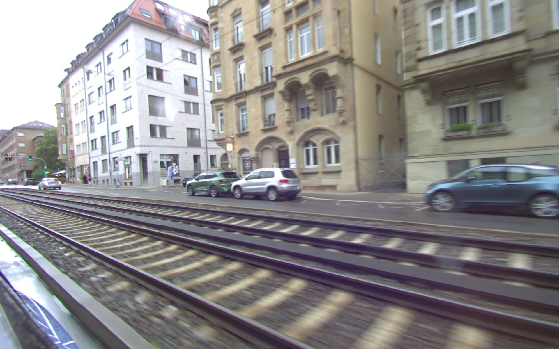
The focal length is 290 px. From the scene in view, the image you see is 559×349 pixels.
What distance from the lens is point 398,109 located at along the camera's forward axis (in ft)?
76.4

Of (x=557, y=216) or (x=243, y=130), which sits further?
(x=243, y=130)

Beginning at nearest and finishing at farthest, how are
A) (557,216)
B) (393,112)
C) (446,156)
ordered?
(557,216)
(446,156)
(393,112)

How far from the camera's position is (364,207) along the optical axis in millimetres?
12151

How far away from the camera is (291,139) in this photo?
19636mm

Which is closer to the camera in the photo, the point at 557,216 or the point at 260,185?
the point at 557,216

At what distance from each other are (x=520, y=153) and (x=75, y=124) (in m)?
61.1

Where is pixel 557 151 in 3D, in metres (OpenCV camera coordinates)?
(10.78, -0.81, 11.11)

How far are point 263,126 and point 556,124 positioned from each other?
15.6 meters

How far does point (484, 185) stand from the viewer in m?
8.97

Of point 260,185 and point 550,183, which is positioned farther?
point 260,185

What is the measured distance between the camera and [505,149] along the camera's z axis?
1217cm

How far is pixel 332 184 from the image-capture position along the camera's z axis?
1770cm

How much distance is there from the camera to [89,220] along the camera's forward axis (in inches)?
390

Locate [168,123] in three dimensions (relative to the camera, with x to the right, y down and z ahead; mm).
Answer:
(-13782, -6286, 37603)

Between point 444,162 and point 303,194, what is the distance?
749cm

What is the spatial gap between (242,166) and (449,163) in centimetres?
1471

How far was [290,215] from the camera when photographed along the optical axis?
890 cm

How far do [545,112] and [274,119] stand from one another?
1408 cm

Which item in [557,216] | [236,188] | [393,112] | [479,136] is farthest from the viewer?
[393,112]

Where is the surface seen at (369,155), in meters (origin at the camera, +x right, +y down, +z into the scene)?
(5.97, -1.13, 18.32)

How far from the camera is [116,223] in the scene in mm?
9419

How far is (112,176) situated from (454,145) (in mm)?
41223
